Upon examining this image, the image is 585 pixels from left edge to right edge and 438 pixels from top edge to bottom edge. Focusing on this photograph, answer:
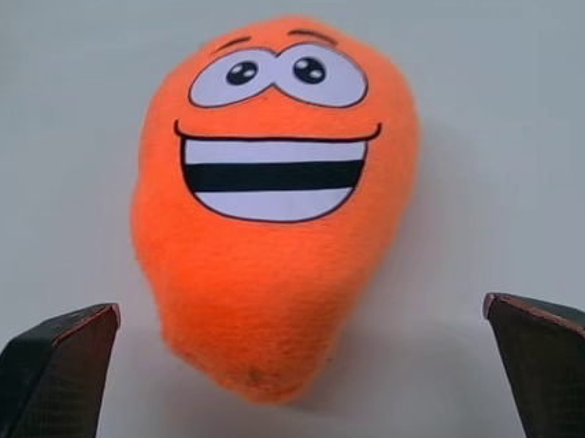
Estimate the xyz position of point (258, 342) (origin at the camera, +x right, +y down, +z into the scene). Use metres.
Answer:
(-0.006, 0.024, 0.101)

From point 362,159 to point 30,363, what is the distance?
7.5 centimetres

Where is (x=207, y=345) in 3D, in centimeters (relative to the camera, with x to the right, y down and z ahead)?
(-1.7, 2.5, 10.5)

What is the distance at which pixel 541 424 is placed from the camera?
8.5 cm

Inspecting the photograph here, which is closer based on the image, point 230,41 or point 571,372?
point 571,372

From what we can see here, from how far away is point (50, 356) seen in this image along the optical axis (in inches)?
2.71

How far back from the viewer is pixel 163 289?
10.9cm

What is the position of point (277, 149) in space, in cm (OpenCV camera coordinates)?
(-0.3, -1.4, 11.4)

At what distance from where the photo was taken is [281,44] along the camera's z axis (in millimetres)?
132

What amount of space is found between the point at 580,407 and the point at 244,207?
2.58 inches

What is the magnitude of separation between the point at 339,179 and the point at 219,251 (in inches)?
1.12

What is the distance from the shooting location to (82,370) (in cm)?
8.1

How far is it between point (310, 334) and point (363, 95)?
0.055 metres

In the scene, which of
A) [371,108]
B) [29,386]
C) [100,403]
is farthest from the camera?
[371,108]

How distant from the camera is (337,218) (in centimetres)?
10.8

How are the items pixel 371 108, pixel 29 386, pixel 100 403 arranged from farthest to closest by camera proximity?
pixel 371 108
pixel 100 403
pixel 29 386

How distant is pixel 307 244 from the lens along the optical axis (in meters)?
0.104

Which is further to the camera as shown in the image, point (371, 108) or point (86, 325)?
point (371, 108)

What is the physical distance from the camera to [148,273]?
11.3 centimetres

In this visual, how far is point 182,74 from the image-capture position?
0.135m

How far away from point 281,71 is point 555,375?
0.272ft

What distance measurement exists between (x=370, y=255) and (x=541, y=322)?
1.39 inches

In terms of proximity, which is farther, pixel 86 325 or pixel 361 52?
pixel 361 52
